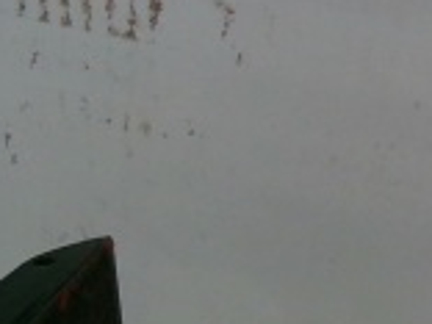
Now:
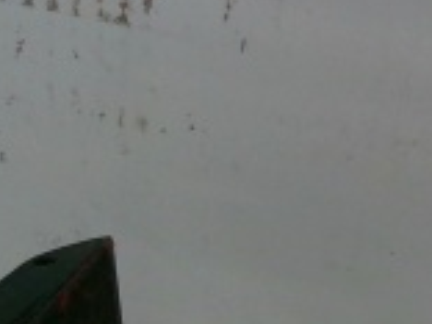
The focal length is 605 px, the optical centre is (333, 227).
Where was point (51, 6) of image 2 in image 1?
[65, 22]
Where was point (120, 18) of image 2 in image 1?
[128, 33]
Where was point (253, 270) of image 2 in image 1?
[245, 263]
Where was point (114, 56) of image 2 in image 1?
[122, 68]
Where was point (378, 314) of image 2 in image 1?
[359, 303]
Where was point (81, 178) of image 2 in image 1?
[88, 179]
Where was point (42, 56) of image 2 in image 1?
[55, 67]
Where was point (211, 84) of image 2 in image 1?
[210, 93]
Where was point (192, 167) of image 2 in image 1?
[191, 169]
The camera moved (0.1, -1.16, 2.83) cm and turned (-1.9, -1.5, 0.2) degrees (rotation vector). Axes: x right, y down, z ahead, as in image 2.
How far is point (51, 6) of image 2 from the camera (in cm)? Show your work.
Same point in image 1: (65, 22)
Lens distortion: small
Corrected for the turn = (65, 22) rotated by (1.9, 1.5, -0.2) degrees = (80, 3)
Disparity in x = 80 − 51 = 29 px
Pixels from centre = 80 − 333 = -253 px
Depth = (focal length × move right − pixels from centre × move ahead) / disparity = (605 × 0.1 − (-253) × 2.83) / 29 = (60.5 − (-715.99)) / 29 = 776.49 / 29 = 26.8 cm
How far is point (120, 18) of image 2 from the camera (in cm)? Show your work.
Same point in image 1: (128, 33)
Lens distortion: small
Corrected for the turn = (128, 33) rotated by (1.9, 1.5, -0.2) degrees = (143, 13)
Disparity in x = 143 − 120 = 23 px
Pixels from centre = 143 − 333 = -190 px
Depth = (focal length × move right − pixels from centre × move ahead) / disparity = (605 × 0.1 − (-190) × 2.83) / 23 = (60.5 − (-537.7)) / 23 = 598.2 / 23 = 26.0 cm
